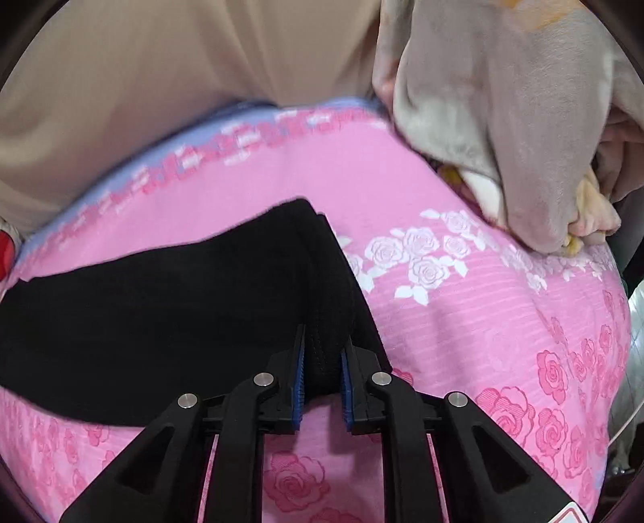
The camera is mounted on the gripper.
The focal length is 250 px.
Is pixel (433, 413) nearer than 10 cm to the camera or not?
Yes.
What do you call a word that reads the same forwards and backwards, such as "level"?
A word that reads the same in both directions is called a palindrome.
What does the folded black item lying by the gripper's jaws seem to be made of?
It seems to be made of soft woven or knitted fabric.
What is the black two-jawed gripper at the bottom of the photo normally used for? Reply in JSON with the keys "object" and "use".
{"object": "gripper", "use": "grasping and holding things"}
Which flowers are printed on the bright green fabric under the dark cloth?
The fabric under the dark cloth is pink, not green, and it is printed with roses.
